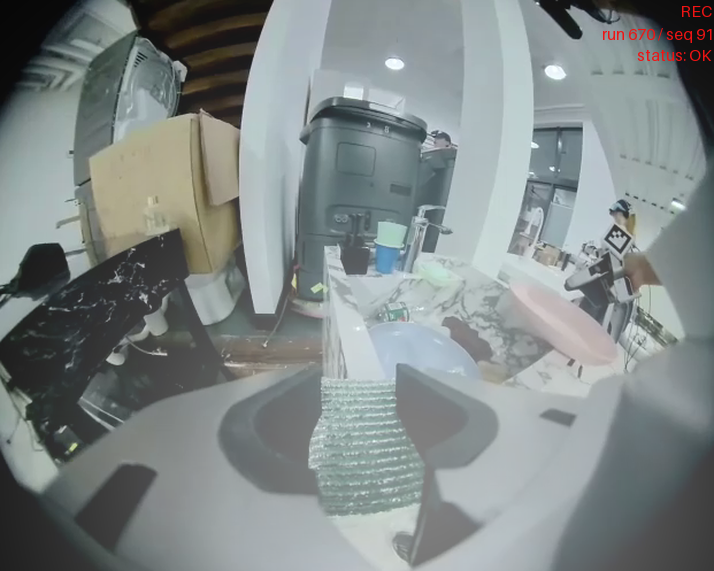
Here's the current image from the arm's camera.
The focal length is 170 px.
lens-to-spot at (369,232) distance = 76.9 centimetres
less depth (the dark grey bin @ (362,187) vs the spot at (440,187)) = The dark grey bin @ (362,187)
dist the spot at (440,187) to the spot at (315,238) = 77.6 centimetres
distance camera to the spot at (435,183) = 90.5 centimetres
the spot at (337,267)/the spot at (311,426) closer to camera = The spot at (311,426)
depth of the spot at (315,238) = 73.7 centimetres
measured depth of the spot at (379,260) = 42.2 centimetres
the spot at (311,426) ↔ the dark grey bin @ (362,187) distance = 76.9 centimetres
